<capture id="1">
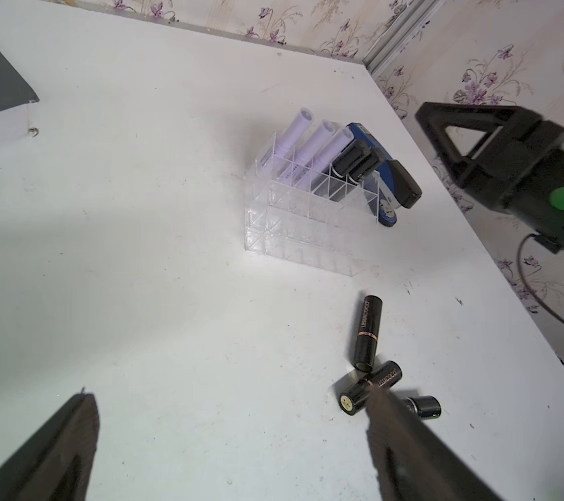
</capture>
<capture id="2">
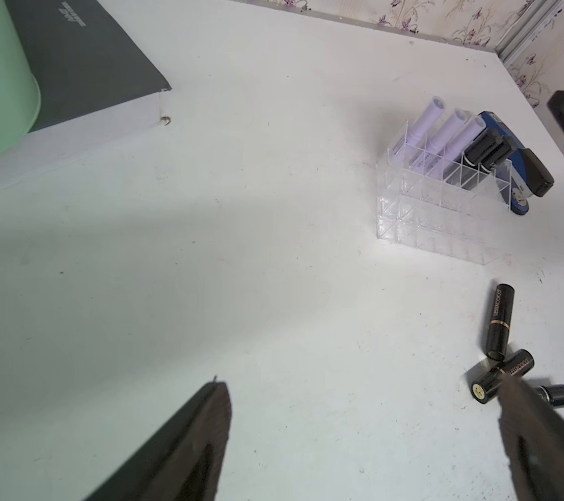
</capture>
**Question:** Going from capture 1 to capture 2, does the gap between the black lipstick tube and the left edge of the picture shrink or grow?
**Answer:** Grow.

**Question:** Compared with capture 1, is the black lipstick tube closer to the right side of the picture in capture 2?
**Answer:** Yes.

